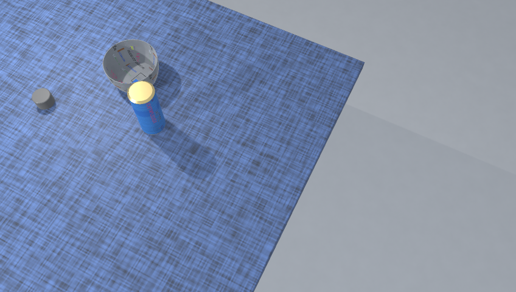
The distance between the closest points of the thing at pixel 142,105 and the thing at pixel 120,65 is 1.9 inches.
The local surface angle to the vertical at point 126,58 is 22°.
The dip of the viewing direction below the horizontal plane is 64°.
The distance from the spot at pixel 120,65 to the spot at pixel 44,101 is 7.2 inches.
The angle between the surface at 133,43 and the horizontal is 87°.
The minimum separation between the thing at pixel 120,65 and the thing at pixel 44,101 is 5.0 inches.
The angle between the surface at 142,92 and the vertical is 90°.
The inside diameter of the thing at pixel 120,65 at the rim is 4.5 inches.
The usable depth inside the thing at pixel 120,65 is 2.4 inches.
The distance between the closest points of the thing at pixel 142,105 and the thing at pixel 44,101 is 8.0 inches.
